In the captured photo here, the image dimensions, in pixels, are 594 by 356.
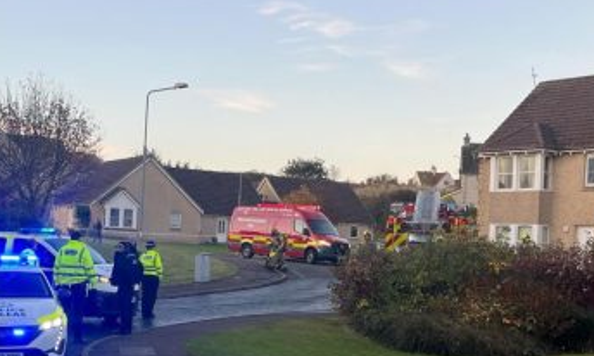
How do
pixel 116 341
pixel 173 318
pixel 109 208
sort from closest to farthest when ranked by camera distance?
pixel 116 341 → pixel 173 318 → pixel 109 208

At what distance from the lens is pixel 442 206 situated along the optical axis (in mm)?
36253

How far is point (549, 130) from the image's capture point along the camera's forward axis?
131 feet

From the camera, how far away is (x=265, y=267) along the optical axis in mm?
41476

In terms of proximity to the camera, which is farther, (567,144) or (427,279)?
(567,144)

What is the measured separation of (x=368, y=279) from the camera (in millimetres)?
20230

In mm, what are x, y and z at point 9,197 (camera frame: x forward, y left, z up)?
(42915, 12511, -874)

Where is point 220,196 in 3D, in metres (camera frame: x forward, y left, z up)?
(77.49, 5.95, -1.41)

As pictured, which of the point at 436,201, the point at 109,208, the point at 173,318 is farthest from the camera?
the point at 109,208

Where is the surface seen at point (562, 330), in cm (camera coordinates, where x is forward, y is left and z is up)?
(1789, -457, -264)

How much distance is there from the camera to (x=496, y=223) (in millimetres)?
40831

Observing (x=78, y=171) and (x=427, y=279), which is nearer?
(x=427, y=279)

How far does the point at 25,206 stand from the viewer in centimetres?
4298

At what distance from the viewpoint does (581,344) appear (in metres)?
18.2

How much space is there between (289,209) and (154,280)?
26.3 m

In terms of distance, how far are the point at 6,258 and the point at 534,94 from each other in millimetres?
29365

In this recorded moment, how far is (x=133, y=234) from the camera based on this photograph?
70.8m

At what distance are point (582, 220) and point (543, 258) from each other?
62.8 ft

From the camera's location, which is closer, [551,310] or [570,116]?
[551,310]

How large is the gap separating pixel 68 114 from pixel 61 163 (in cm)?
267

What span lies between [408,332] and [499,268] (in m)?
2.79

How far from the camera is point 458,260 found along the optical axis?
19.3 m

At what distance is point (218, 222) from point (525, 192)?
39.2 metres
